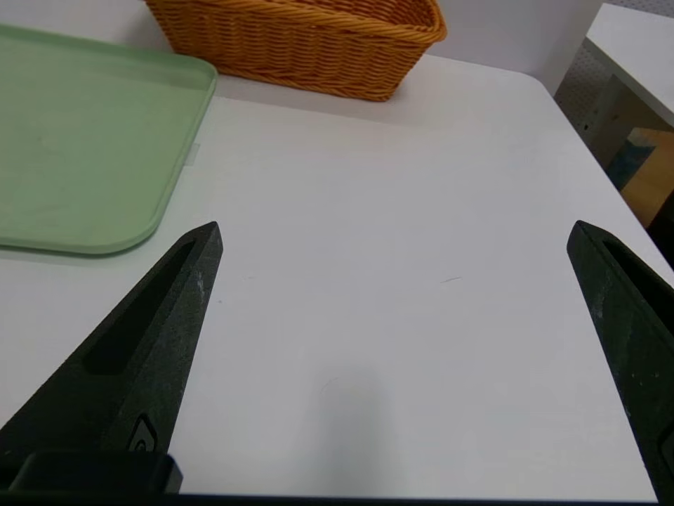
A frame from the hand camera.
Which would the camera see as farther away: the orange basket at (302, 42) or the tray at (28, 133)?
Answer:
The orange basket
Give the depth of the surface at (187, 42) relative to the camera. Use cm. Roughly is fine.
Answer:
44 centimeters
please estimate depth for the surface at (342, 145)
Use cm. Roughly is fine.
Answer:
41 centimeters
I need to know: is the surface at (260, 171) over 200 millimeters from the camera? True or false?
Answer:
True
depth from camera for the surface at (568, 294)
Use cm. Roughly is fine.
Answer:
32 centimeters
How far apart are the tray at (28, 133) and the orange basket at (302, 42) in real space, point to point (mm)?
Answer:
236 millimeters
